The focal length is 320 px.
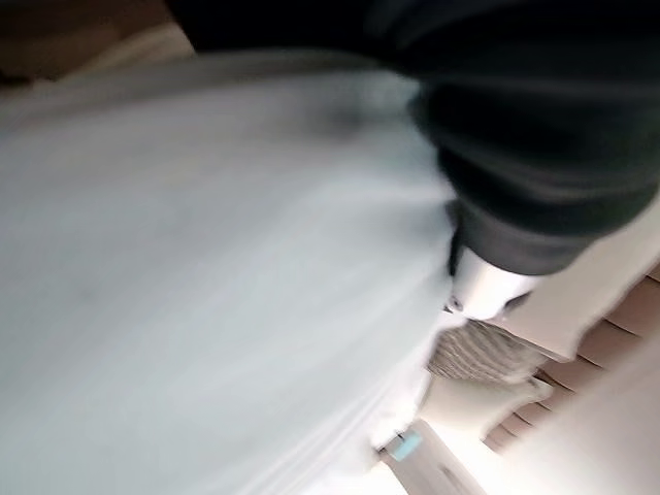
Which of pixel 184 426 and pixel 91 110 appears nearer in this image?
pixel 91 110

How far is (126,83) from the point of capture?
6.6 centimetres

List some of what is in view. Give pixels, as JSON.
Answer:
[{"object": "duvet", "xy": [206, 288]}]

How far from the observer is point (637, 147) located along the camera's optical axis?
62 millimetres

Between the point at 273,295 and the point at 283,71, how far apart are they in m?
0.056

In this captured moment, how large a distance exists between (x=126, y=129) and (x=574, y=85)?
85mm

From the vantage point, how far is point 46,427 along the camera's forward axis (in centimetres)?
6.9

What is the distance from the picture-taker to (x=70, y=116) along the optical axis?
2.40 inches

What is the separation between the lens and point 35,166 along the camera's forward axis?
6.1 centimetres

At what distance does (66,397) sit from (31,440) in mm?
10

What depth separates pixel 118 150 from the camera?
66mm

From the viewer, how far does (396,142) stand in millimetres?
91

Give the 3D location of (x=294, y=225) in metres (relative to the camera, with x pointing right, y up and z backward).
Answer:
(-0.012, 0.011, -0.088)

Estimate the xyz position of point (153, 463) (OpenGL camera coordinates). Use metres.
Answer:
(-0.049, -0.053, -0.086)

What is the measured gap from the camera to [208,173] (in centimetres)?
7.5

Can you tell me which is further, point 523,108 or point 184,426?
point 184,426

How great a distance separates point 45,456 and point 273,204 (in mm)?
75
